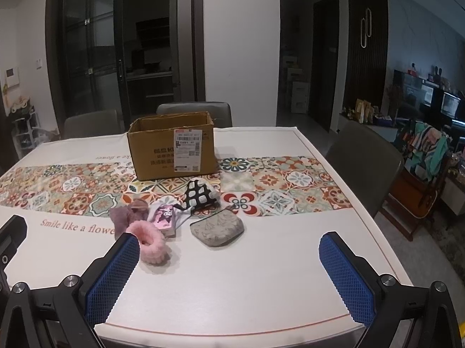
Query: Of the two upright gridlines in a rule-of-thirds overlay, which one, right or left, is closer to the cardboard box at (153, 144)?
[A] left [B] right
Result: [A]
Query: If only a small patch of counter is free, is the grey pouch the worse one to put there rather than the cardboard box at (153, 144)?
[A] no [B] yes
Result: [A]
